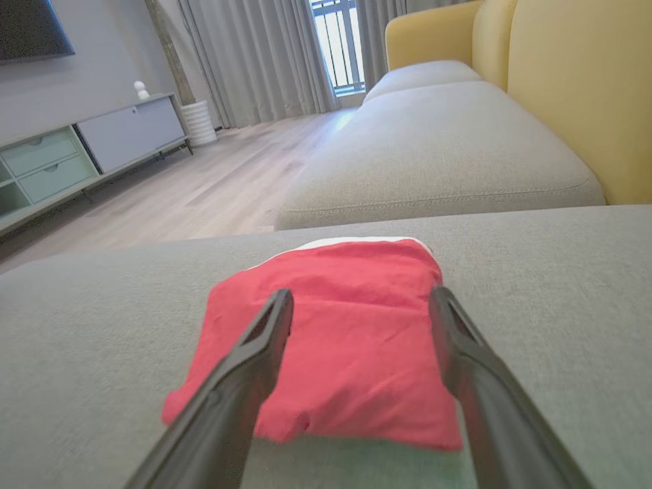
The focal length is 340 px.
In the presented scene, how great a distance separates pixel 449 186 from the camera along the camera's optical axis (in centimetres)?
52.2

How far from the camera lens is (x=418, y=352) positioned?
15.6 cm

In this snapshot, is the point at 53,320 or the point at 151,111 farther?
the point at 151,111

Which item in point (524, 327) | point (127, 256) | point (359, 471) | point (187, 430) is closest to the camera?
point (187, 430)

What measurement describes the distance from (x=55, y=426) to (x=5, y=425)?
0.163 ft

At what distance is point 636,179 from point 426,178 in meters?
0.296

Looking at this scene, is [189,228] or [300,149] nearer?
[189,228]

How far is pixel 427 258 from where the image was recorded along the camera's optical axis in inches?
8.55

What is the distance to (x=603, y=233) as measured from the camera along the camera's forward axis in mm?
283

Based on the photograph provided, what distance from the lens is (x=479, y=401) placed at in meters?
0.065

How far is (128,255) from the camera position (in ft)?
1.559

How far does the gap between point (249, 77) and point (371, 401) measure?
410.2 cm

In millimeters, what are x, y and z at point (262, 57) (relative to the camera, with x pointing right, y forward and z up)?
(-635, 3594, 1894)

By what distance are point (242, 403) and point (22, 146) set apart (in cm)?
244.9

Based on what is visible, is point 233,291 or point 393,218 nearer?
point 233,291

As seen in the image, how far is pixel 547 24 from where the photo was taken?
813mm

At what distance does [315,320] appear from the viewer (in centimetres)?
17.9

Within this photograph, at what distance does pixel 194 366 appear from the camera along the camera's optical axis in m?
0.213

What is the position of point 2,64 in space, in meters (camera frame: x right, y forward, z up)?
(-1.850, 2.040, 1.032)

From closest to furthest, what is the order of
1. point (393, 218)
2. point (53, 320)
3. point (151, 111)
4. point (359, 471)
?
point (359, 471) < point (53, 320) < point (393, 218) < point (151, 111)

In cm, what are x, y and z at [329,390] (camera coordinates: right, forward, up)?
(0.1, 14.3, -6.4)

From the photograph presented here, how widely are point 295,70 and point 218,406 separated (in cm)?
393.7

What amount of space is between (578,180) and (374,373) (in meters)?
0.513
